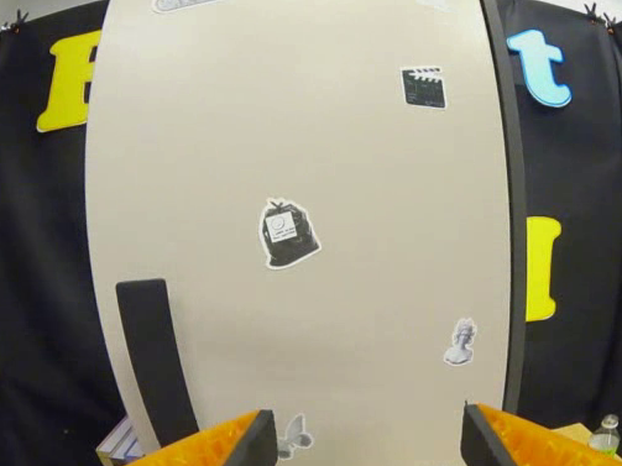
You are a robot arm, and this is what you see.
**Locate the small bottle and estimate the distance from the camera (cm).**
(606, 432), 48.4 centimeters

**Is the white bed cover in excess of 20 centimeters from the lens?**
I can't tell, because I don't see any white bed cover.

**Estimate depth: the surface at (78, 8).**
Close to 71.9 centimeters.

